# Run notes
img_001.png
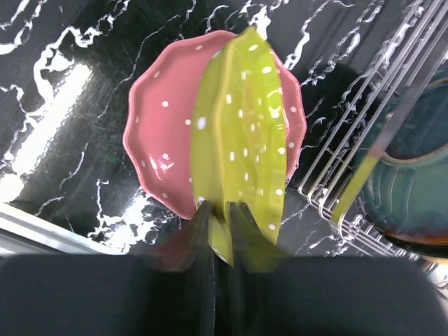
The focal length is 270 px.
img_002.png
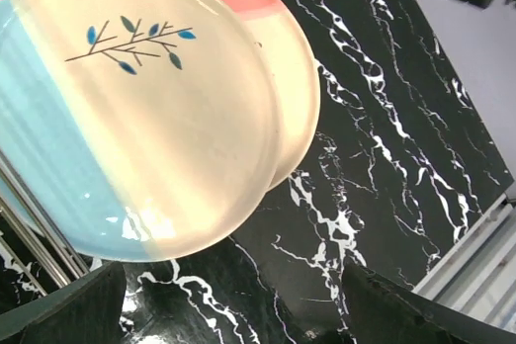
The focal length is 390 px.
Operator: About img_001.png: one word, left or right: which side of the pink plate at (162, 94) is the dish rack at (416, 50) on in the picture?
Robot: right
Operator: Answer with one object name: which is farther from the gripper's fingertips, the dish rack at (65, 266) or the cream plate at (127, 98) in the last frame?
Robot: the cream plate
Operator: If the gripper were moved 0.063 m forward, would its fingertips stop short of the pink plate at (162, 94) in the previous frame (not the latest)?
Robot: yes
